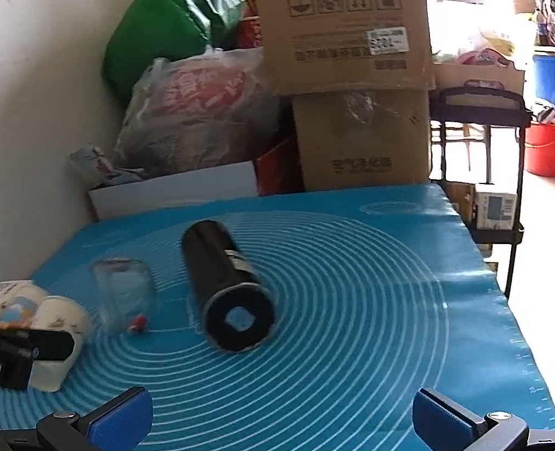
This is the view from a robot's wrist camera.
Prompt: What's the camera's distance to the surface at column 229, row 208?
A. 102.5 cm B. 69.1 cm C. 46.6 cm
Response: B.

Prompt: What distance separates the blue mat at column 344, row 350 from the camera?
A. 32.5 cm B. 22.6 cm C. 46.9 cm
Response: A.

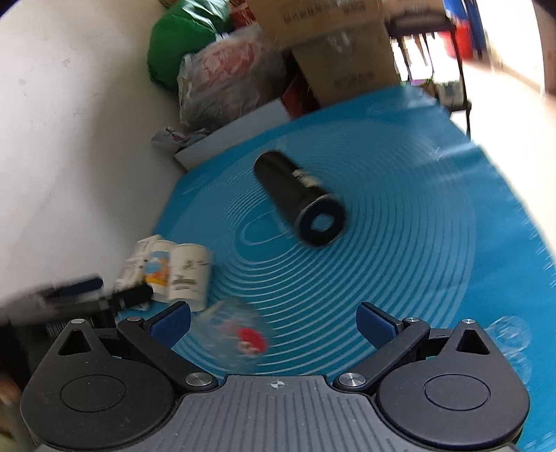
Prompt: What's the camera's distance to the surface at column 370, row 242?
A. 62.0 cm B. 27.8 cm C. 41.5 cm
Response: B.

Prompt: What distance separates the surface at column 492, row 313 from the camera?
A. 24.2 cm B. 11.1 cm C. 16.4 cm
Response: C.

